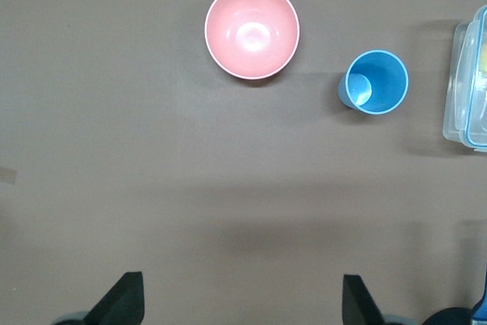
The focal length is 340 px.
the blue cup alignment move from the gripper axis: 180 millimeters to the right, then 132 millimeters up
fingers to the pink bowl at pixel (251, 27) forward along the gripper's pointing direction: 384 millimeters
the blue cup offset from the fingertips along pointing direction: 381 millimeters
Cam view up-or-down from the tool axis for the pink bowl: Up
